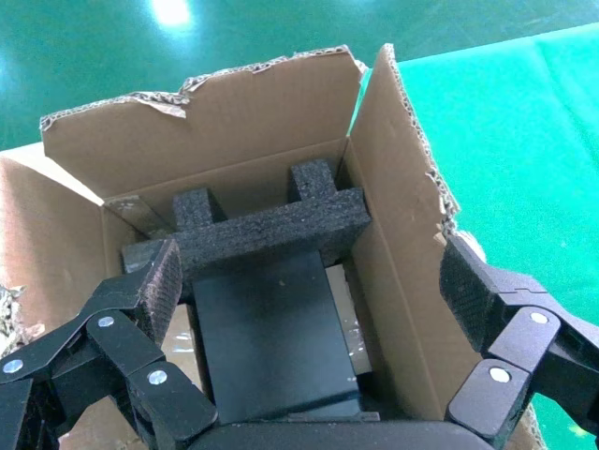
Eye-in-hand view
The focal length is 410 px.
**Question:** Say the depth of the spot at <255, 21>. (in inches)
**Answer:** Around 20.8 in.

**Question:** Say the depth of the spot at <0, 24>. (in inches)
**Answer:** Around 20.2 in.

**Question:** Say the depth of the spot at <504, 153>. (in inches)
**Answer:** Around 19.4 in.

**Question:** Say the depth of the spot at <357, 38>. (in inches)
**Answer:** Around 20.8 in.

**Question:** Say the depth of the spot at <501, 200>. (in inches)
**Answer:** Around 19.0 in.

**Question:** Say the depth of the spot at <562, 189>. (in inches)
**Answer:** Around 19.3 in.

